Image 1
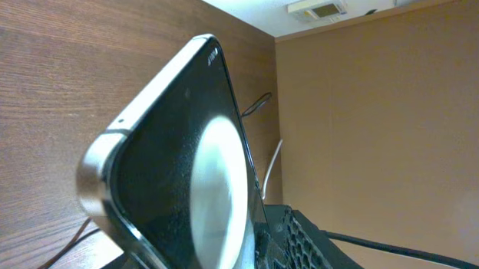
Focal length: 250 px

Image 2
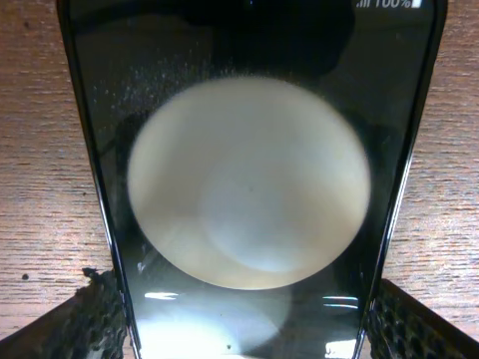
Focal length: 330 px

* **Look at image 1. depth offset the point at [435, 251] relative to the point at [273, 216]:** 423mm
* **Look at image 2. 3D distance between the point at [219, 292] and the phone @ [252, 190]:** 31mm
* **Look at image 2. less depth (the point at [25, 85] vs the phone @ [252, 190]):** the phone @ [252, 190]
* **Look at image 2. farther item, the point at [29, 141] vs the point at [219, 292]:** the point at [29, 141]
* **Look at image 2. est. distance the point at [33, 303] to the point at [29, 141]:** 78mm
